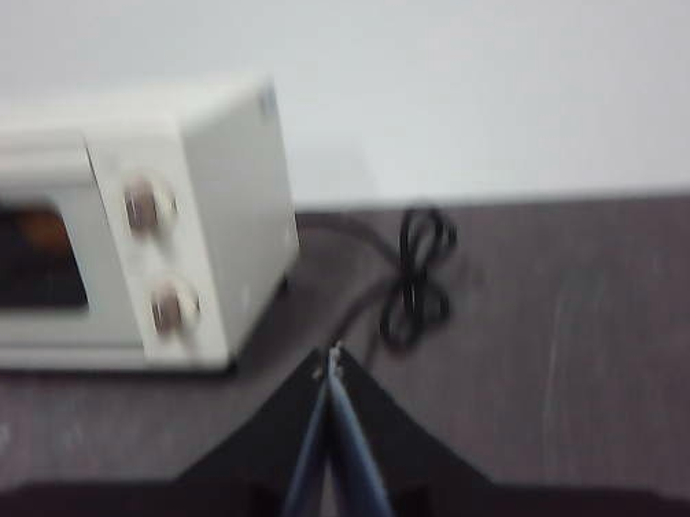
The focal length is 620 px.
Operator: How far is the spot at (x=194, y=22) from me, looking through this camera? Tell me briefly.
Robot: From the lens, the spot at (x=194, y=22) is about 73.5 cm away.
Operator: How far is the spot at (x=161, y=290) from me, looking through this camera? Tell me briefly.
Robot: From the lens, the spot at (x=161, y=290) is about 40.7 cm away.
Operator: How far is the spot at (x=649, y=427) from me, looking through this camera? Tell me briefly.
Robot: From the lens, the spot at (x=649, y=427) is about 37.6 cm away.
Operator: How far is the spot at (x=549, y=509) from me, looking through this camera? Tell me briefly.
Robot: From the lens, the spot at (x=549, y=509) is about 5.7 cm away.
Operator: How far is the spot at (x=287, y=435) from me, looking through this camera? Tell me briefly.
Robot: From the lens, the spot at (x=287, y=435) is about 9.2 cm away.
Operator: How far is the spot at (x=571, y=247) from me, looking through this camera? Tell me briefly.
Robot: From the lens, the spot at (x=571, y=247) is about 61.9 cm away.
